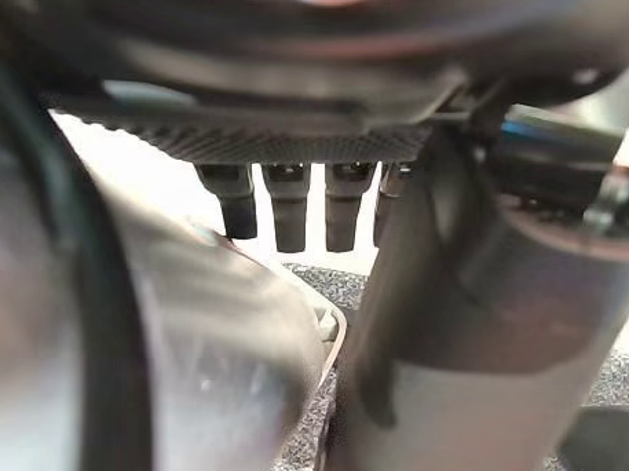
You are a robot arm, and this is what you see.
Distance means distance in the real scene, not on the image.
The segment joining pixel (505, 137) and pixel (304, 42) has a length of 1 in.
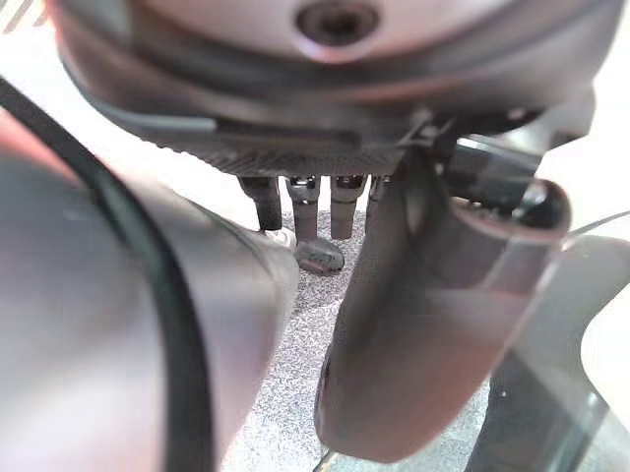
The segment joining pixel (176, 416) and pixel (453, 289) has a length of 4 in.
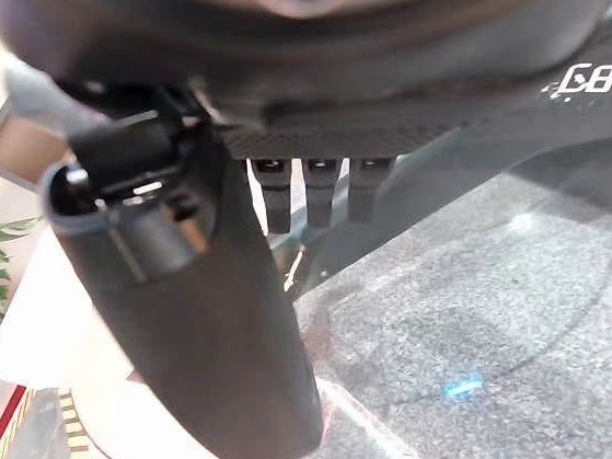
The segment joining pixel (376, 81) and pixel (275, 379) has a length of 3 in.
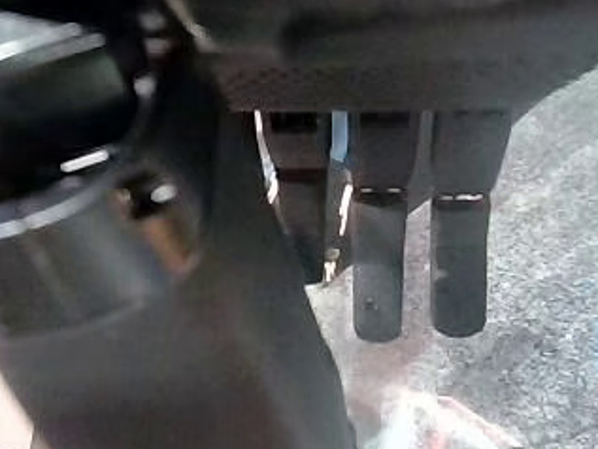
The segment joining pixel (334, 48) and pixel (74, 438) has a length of 2 in.
